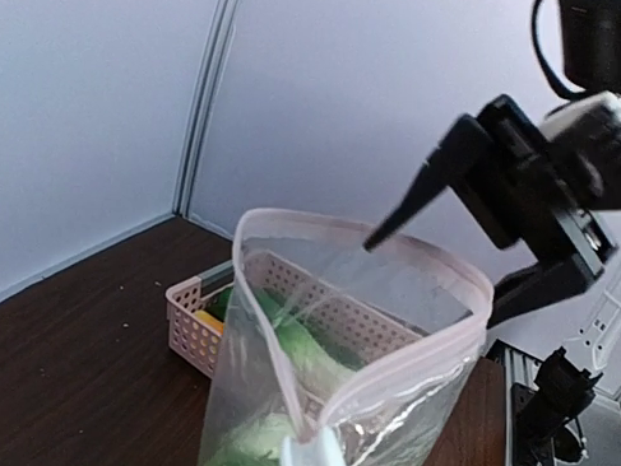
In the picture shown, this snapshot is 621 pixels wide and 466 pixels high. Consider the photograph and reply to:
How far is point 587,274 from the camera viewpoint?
0.579 ft

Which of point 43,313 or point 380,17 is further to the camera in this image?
point 380,17

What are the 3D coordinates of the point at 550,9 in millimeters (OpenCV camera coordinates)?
(384, -374, 563)

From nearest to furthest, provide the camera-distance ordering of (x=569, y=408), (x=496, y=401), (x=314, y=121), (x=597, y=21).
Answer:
(x=597, y=21)
(x=569, y=408)
(x=496, y=401)
(x=314, y=121)

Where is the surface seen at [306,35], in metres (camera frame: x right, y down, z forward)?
(-0.009, -0.361, 0.727)

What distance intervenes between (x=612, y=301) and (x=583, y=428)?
0.973 feet

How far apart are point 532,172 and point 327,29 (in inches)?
24.71

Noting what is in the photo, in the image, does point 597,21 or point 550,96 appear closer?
point 597,21

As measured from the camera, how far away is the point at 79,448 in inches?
13.66

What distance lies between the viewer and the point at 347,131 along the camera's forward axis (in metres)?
0.75

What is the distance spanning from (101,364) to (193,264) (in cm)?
28.4

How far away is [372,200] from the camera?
30.19 inches

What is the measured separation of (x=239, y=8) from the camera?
2.474ft

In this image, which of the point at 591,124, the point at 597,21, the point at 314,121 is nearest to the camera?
the point at 591,124

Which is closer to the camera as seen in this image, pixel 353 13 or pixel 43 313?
pixel 43 313

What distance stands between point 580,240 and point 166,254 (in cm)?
66.1

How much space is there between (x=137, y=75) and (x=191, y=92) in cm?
16.8

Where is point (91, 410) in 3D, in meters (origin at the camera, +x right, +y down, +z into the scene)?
(-0.239, 0.186, 0.393)

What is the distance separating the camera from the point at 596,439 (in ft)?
1.82

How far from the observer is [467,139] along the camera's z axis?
0.620 feet

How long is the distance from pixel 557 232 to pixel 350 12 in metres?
0.64

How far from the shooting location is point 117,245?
27.32 inches

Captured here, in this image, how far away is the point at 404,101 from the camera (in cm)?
70.1
